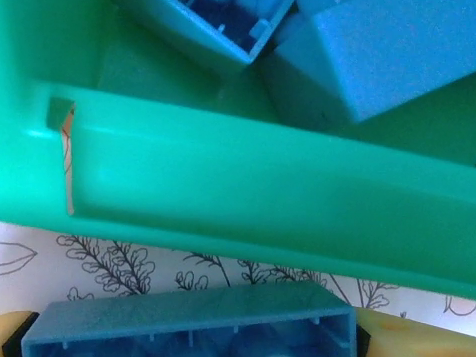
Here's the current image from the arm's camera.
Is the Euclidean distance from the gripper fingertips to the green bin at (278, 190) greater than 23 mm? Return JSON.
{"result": true}

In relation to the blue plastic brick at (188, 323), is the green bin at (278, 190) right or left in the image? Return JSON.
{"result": "right"}

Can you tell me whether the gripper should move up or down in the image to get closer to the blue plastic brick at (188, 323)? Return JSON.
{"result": "up"}

